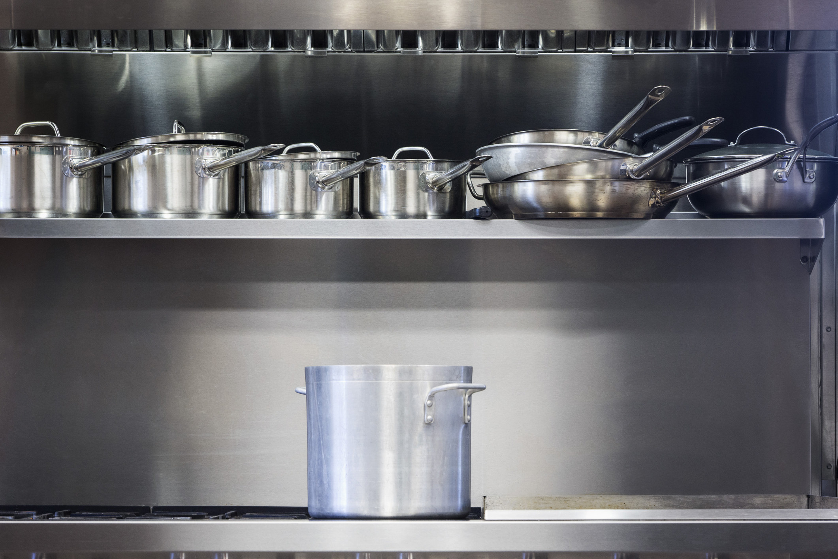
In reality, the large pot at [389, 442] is 0.27 metres wide.
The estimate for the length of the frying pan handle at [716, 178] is 0.27 metres.
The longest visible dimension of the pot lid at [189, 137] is 0.23 metres.
